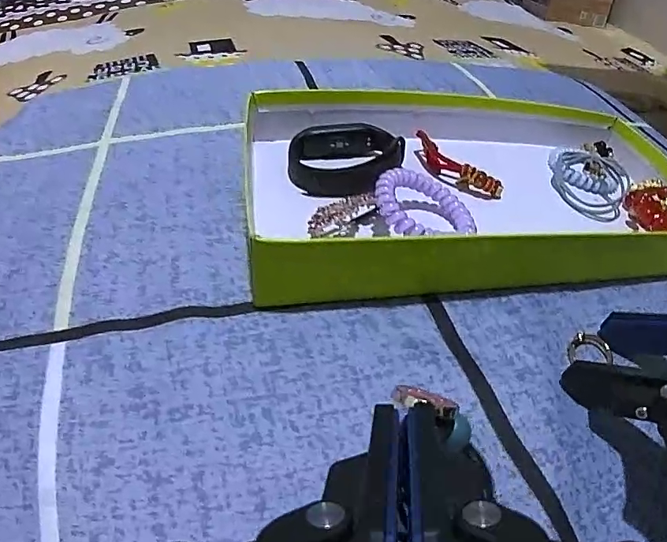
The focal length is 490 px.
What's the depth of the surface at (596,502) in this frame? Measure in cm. around 13.4 centimeters
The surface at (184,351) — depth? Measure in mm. around 176 millimeters
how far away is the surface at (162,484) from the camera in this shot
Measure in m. around 0.137 meters
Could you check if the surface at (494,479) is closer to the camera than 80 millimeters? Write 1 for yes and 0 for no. 0
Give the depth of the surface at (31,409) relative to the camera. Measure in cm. around 14.9 centimeters
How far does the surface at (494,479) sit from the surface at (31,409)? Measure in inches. around 6.6 inches
